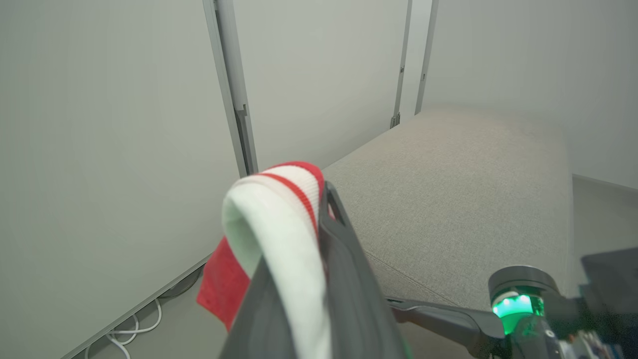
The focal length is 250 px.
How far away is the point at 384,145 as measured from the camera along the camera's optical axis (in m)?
0.761

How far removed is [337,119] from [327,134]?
0.089 metres

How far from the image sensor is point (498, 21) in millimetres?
1029

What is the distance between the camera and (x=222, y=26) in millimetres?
601

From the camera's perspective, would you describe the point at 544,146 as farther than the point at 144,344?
Yes

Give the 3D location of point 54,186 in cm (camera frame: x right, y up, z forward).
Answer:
(-50.6, -2.8, 43.5)

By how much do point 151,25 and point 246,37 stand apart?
0.233m

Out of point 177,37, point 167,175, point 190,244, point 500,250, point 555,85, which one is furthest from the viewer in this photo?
point 555,85

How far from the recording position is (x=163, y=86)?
53.5 cm

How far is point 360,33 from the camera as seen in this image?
1030 millimetres

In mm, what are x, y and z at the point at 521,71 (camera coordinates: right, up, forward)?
(892, 449, 1048)

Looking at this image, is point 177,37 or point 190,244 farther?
point 190,244

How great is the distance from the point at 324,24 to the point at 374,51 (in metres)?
0.400

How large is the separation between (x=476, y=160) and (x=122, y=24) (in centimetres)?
84.8

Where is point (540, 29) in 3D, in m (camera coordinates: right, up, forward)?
(0.895, 0.581, 0.943)

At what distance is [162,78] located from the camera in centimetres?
53.0

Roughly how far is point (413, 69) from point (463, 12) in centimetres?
35.7

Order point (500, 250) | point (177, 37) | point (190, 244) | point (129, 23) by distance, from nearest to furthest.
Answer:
point (500, 250) < point (129, 23) < point (177, 37) < point (190, 244)

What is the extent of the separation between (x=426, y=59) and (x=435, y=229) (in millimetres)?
1205

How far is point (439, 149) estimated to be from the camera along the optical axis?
69.3 centimetres

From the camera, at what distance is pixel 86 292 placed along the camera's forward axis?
0.524 meters

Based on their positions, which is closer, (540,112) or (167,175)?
(167,175)

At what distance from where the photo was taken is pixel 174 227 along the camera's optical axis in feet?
2.151
